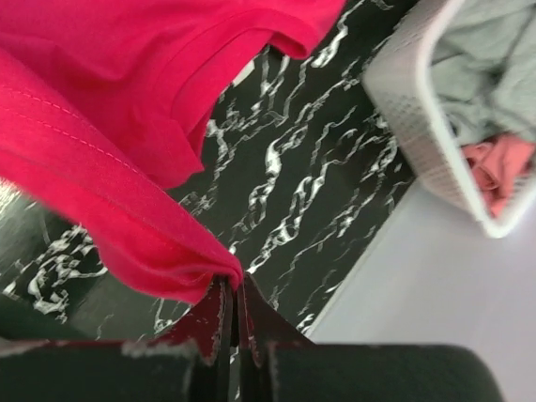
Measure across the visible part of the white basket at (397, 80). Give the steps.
True span ≈ 25.2 cm
Edge pixels: (404, 18), (493, 236)
Span in the image = √((493 - 404)² + (236 - 18)²) = 235 px
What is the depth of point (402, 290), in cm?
45.5
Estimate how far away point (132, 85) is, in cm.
28.2
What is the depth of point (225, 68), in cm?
30.1
